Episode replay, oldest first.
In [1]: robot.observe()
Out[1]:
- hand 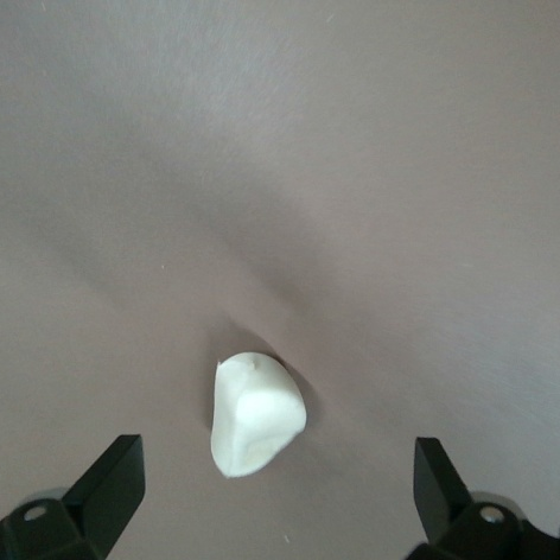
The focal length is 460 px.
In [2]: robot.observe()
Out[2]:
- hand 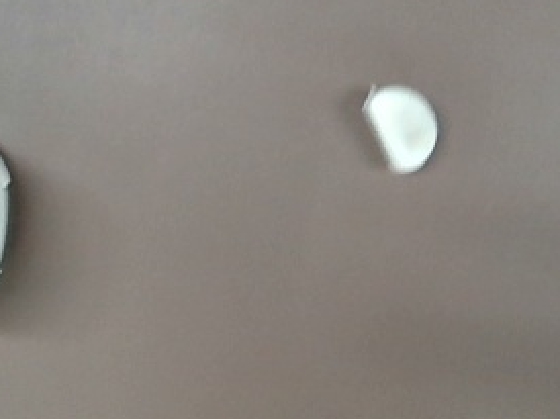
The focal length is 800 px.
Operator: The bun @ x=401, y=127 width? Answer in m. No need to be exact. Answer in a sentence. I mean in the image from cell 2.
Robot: The span of the bun @ x=401, y=127 from edge to edge is 0.05 m.
